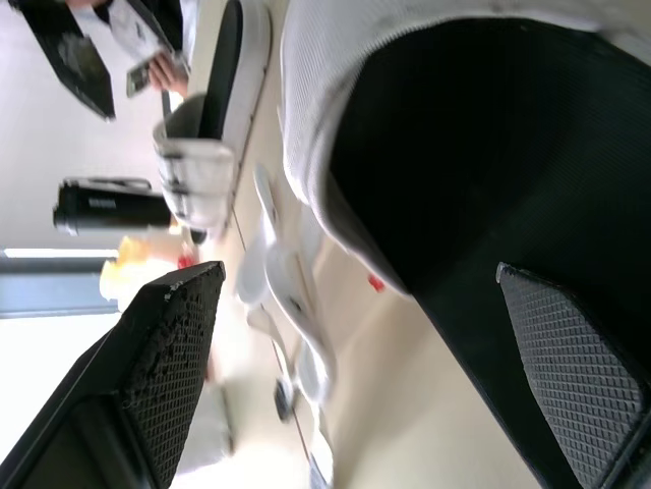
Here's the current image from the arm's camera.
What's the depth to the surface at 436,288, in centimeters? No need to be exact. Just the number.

12

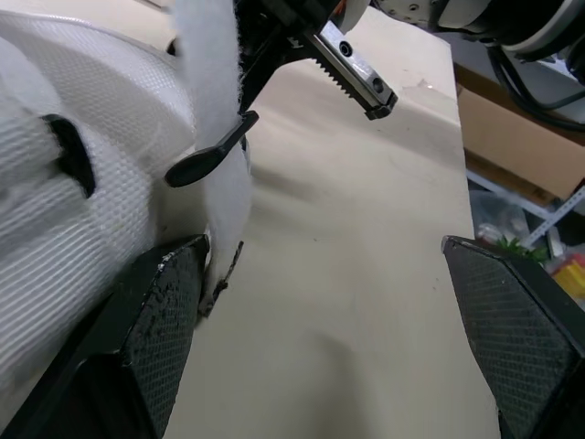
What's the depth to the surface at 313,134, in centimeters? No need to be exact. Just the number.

22

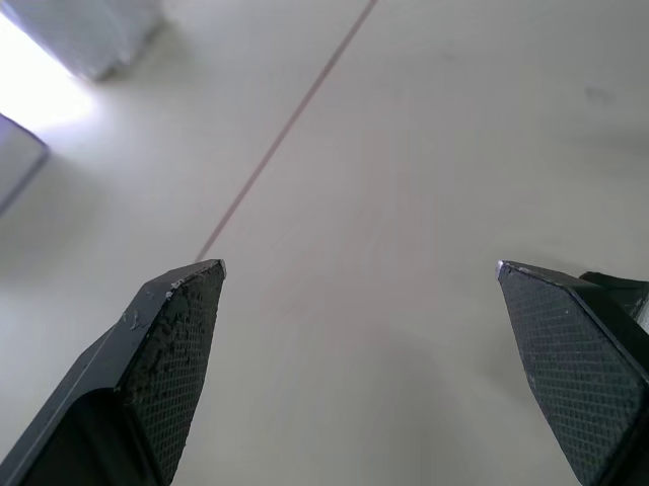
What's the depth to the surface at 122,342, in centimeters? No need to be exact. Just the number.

6

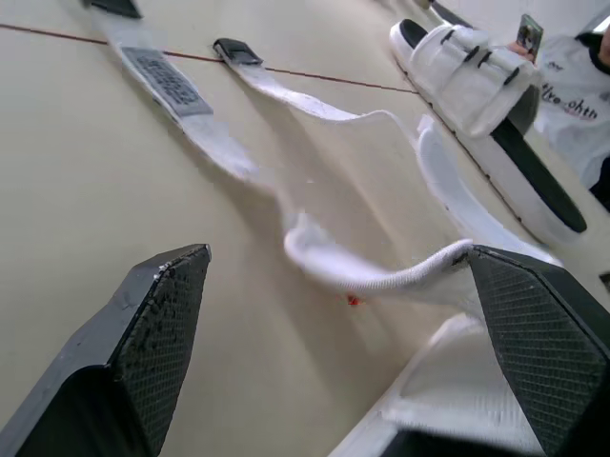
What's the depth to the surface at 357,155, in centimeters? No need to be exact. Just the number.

21

